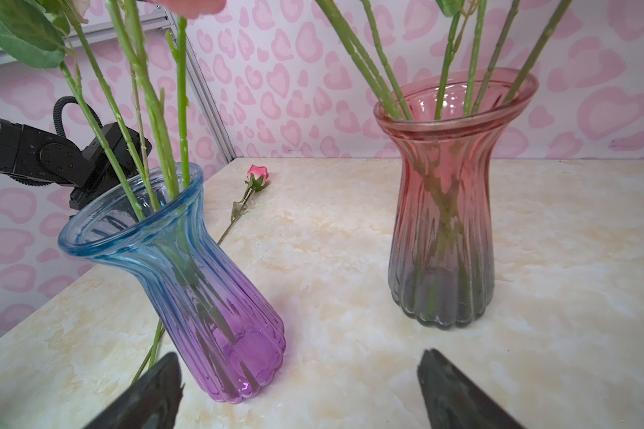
Along the approach direction, how far is the pink-grey vase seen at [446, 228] past the fingertips?
A) 12.8 cm
B) 7.3 cm
A)
teleop check: sideways distance from claw to the pink-grey vase?
A) 12.2 cm to the left
B) 12.2 cm to the right
B)
